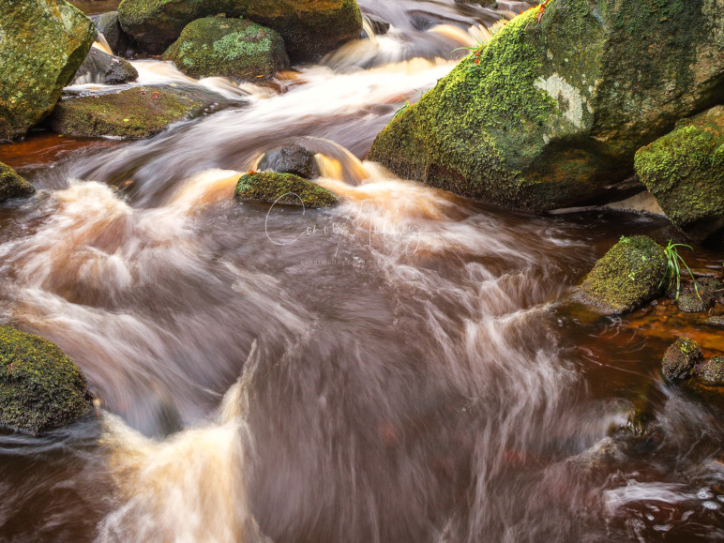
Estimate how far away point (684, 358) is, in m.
3.24
